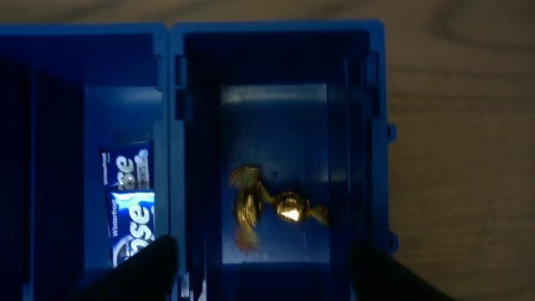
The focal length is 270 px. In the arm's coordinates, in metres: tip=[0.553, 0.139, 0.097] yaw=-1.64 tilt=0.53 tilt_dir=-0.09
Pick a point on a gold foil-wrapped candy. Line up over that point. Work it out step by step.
Gold foil-wrapped candy: pixel (289, 207)
Spot straight below the gripper: (265, 199)
Gap right in the picture ≈ 0.017 m
Gap up in the picture ≈ -0.005 m
Picture right, in the arm's axes = (cos(yaw), sin(yaw)) = (cos(-1.64), sin(-1.64)) = (-0.069, -0.998)
Picture up, in the arm's axes = (-sin(yaw), cos(yaw)) = (0.998, -0.069)
Move = gap right × picture right + gap up × picture up = 0.017 × (-0.069, -0.998) + (-0.005) × (0.998, -0.069) = (-0.006, -0.017) m
Target = tip + move = (0.553, 0.139) + (-0.006, -0.017) = (0.547, 0.122) m
Distance to move = √((-0.006)² + (-0.017)²) = 0.018 m
Already lined up (within 0.02 m)? 0.018 < 0.02, so yes
